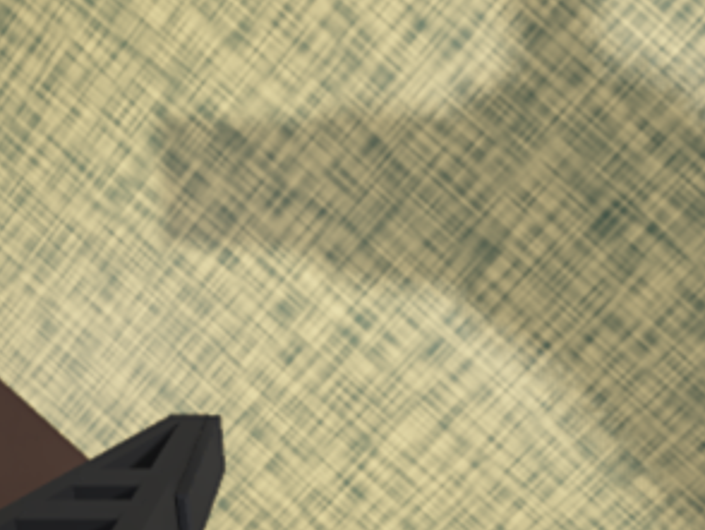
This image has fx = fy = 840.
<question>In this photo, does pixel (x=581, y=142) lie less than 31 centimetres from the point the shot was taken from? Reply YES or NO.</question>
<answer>YES</answer>
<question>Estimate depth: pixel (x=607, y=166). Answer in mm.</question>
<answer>184</answer>
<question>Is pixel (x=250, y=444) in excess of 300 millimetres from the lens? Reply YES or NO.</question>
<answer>NO</answer>
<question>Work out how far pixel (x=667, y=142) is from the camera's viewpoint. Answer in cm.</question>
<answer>18.0</answer>
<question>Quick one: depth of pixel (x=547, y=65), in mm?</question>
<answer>183</answer>
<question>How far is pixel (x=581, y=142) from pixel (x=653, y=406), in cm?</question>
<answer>6.4</answer>
